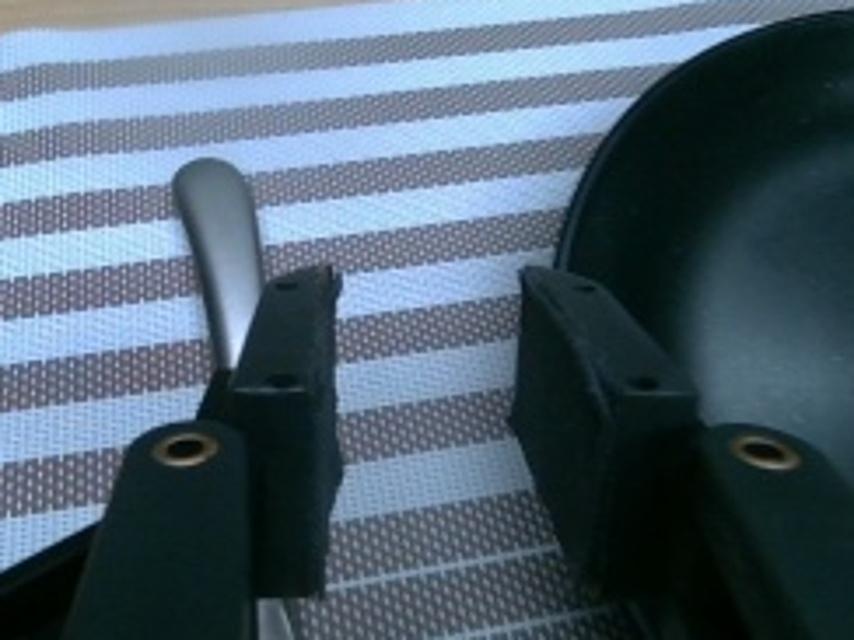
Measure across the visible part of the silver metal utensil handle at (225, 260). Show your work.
Real span: about 1.6 cm
Endpoints: (194, 268), (262, 251)
Apparent span = sqrt((262 - 194)^2 + (268 - 251)^2) = 70 px
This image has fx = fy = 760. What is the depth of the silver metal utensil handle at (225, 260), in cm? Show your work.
Distance from the camera = focal length * real span / apparent span = 760 * 1.6 / 70 = 17.4 cm
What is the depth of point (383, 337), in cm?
17.1
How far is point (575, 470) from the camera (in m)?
0.085
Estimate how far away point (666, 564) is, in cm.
7.8
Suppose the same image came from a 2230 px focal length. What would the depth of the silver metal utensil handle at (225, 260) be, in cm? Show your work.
Distance from the camera = focal length * real span / apparent span = 2230 * 1.6 / 70 = 51.0 cm
